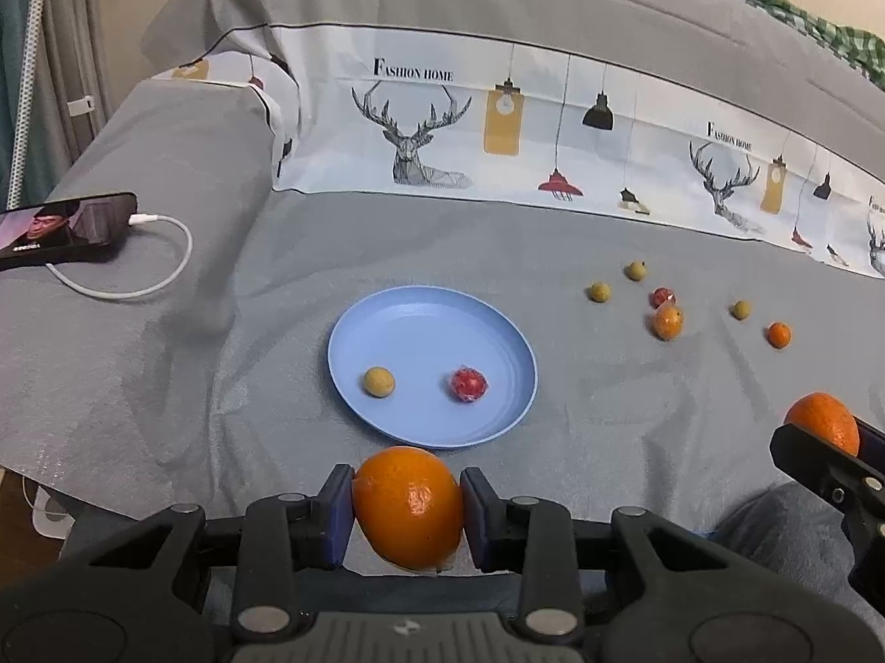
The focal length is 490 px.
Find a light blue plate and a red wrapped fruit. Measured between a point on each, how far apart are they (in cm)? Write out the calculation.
Light blue plate: pixel (419, 328), depth: about 50.8 cm
Red wrapped fruit: pixel (468, 384), depth: about 44.4 cm
Difference in the image plane: about 7.0 cm
Depth difference = 50.8 - 44.4 = 6.4 cm
Total distance = sqrt(difference in the image plane^2 + depth difference^2) = sqrt(7.0^2 + 6.4^2) = 9.5 cm
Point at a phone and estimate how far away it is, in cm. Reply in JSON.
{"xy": [47, 230], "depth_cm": 29.5}
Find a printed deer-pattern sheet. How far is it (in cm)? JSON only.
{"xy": [491, 131], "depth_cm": 74.5}
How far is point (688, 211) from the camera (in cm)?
77.6
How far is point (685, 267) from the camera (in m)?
0.664
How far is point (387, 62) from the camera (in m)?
0.673
